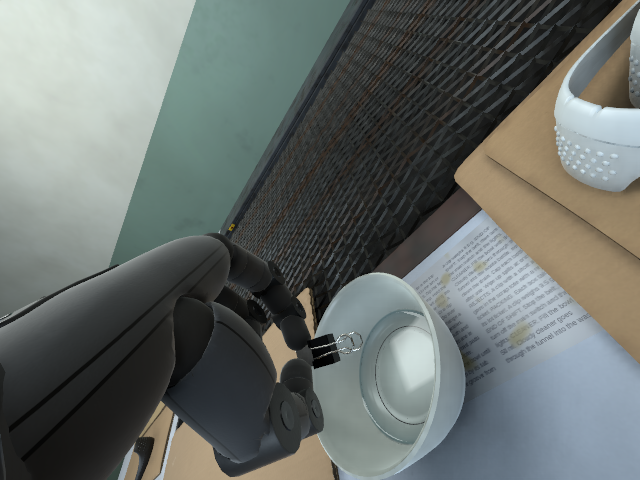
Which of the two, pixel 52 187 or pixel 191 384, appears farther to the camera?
pixel 52 187

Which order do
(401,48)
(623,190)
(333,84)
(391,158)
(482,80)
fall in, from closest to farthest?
(623,190), (482,80), (391,158), (401,48), (333,84)

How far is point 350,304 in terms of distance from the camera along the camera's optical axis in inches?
8.40

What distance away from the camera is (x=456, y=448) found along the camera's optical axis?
15.6cm

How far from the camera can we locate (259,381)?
86 mm

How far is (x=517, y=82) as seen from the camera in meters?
0.252

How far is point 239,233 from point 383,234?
706mm

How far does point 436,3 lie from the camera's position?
0.402 metres

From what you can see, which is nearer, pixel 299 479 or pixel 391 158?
pixel 299 479

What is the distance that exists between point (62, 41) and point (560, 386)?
134.8 cm

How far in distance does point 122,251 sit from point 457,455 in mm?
1631

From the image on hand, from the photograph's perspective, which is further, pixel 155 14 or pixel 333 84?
pixel 155 14

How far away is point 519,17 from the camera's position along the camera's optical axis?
0.279 m

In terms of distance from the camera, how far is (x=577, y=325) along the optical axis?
133mm

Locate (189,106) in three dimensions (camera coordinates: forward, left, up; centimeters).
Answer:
(102.4, 47.4, 48.5)

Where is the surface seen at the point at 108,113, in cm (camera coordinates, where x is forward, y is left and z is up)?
(100.6, 75.6, 45.2)

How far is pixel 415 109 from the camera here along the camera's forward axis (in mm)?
346

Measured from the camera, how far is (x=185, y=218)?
132.3cm

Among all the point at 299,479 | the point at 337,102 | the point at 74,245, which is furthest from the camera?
the point at 74,245

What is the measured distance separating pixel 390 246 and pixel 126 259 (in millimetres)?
1557

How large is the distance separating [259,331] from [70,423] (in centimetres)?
11.0

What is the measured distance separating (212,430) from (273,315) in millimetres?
88

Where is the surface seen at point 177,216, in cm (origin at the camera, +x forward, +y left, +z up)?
(131.0, 66.3, 10.9)
